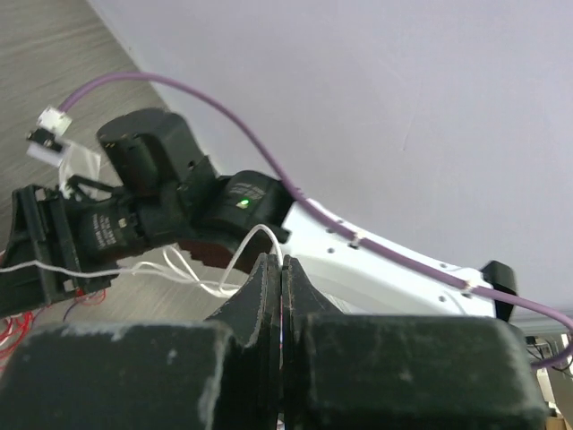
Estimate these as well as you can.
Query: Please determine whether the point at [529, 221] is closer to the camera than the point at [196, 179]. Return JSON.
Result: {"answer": false}
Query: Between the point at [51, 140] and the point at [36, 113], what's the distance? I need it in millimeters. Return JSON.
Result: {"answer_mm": 184}
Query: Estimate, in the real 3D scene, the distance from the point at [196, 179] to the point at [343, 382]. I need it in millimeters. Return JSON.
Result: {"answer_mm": 274}
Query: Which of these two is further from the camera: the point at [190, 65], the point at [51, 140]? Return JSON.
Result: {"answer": "point at [190, 65]"}
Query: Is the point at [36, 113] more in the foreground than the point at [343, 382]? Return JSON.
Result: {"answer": false}
